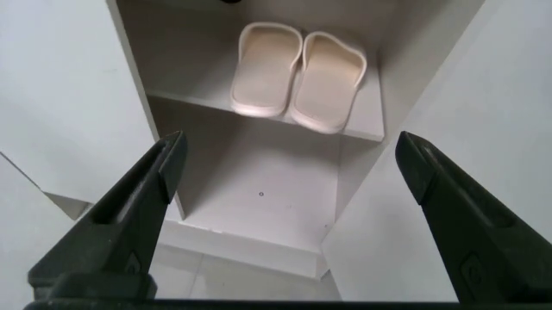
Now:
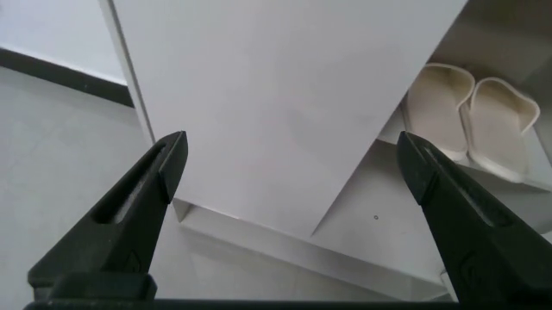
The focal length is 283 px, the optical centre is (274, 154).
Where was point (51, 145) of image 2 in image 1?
out of view
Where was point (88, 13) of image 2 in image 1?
out of view
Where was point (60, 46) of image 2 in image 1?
out of view
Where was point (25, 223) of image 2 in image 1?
out of view
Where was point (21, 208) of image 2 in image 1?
out of view
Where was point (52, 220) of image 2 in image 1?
out of view
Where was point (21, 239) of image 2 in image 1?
out of view
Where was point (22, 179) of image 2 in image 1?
out of view
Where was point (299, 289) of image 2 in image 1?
[201, 277]
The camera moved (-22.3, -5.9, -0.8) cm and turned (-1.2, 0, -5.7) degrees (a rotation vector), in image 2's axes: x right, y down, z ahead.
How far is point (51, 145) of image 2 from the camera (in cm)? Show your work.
In image 1: out of view, so can't triangulate
Estimated depth ≈ 73.9 cm
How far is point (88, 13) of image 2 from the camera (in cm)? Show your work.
In image 1: out of view, so can't triangulate
Estimated depth ≈ 53.3 cm
